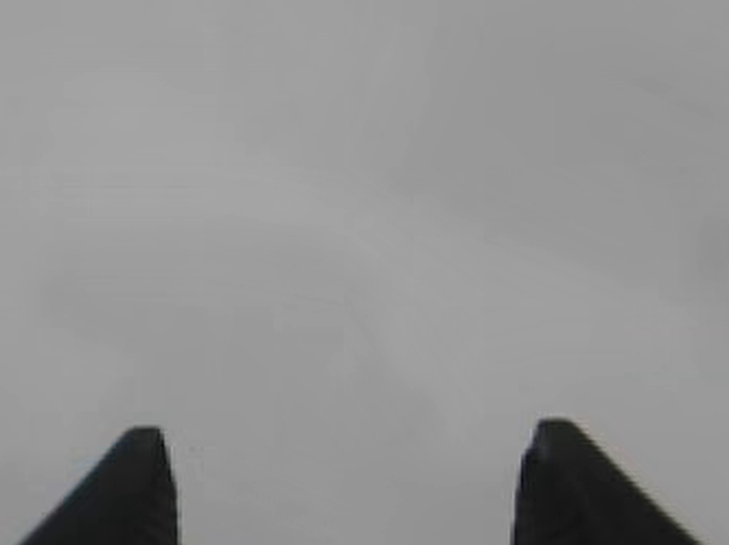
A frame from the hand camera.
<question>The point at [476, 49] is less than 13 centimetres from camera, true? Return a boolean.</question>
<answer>False</answer>
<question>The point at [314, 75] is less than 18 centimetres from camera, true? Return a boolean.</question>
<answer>False</answer>
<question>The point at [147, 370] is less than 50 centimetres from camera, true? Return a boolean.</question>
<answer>True</answer>
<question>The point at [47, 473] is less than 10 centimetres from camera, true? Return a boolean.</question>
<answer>False</answer>
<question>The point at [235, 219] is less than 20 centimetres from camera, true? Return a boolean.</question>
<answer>False</answer>
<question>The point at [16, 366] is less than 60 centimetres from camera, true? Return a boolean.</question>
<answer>True</answer>
